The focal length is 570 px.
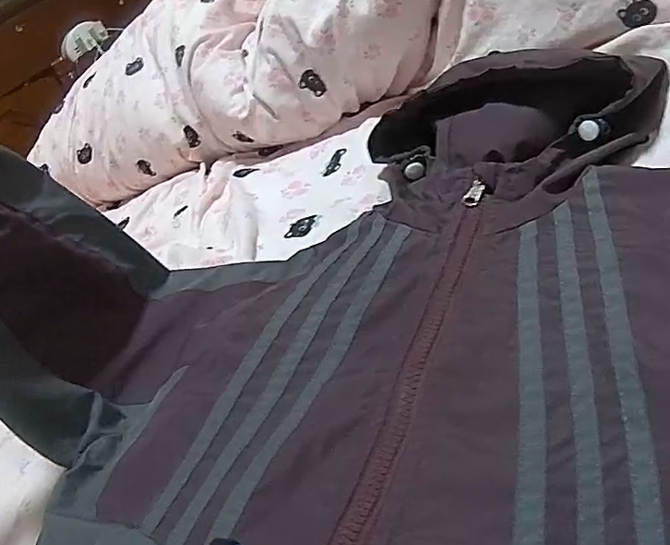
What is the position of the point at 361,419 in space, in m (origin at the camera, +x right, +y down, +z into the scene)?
(0.009, 0.056, 0.214)

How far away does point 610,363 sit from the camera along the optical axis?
191 millimetres

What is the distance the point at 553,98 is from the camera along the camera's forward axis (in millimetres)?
344

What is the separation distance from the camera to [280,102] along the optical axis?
631 millimetres

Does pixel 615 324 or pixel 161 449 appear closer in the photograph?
pixel 615 324

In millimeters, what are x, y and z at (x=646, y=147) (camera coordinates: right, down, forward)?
(191, -88, 319)

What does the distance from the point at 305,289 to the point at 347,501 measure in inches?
5.53

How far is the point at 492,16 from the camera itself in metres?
0.484

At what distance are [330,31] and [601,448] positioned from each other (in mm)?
512

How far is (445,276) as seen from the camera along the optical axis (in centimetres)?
27.9

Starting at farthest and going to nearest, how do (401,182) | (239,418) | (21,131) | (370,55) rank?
(21,131), (370,55), (401,182), (239,418)

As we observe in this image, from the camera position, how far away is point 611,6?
1.309ft

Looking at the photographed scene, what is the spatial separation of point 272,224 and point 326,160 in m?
0.111

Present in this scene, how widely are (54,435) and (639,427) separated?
0.288 metres

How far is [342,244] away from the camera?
1.122 ft

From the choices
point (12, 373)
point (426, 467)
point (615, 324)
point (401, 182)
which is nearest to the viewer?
point (426, 467)

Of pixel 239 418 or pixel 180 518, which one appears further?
pixel 239 418

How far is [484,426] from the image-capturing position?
0.191 m

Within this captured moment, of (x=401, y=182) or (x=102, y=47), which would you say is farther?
(x=102, y=47)

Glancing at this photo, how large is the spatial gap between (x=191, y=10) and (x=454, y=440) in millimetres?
748

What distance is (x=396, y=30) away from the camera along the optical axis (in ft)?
1.793

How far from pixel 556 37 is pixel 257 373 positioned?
385 mm

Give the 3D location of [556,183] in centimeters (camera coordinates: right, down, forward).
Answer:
(12.1, -5.3, 30.1)
